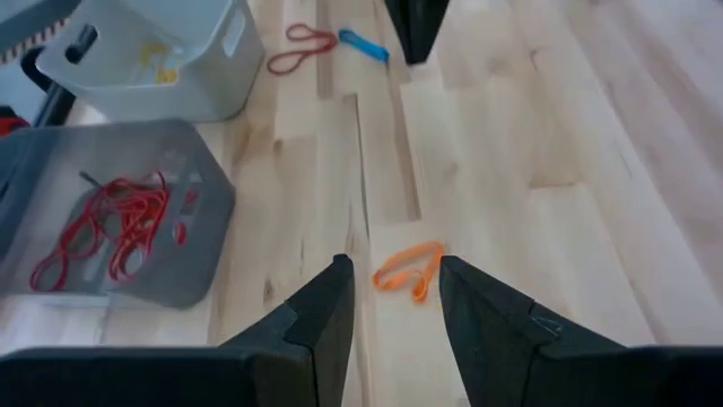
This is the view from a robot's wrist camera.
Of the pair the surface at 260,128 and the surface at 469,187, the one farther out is the surface at 260,128.
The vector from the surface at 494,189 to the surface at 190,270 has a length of 24.5 centimetres.
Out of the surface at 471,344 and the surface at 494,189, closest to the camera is the surface at 471,344.
